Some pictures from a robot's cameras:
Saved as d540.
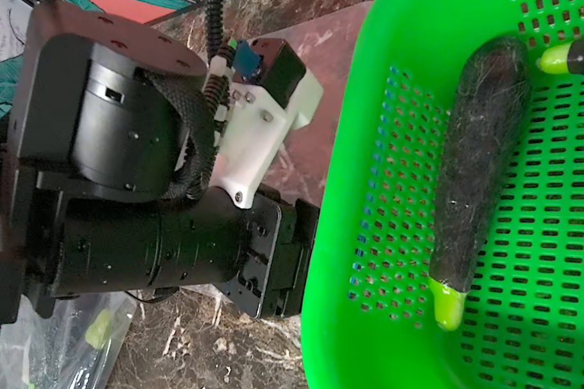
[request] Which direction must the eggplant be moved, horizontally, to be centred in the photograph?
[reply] left
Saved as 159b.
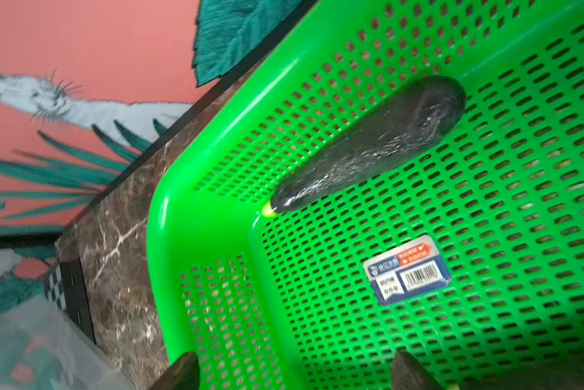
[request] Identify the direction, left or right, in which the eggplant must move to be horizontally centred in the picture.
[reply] left
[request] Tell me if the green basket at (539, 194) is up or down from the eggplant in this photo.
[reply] down
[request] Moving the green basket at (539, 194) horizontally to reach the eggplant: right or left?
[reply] left
